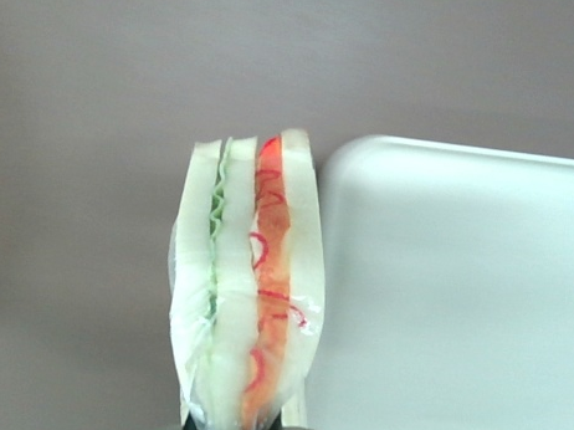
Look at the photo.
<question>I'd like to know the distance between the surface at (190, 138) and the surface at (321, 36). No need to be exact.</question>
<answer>approx. 95 millimetres</answer>
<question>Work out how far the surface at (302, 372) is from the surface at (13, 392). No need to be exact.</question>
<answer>approx. 298 millimetres</answer>
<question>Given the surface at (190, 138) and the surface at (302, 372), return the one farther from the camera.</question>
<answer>the surface at (190, 138)</answer>
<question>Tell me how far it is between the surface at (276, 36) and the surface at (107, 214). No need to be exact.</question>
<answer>approx. 148 millimetres</answer>
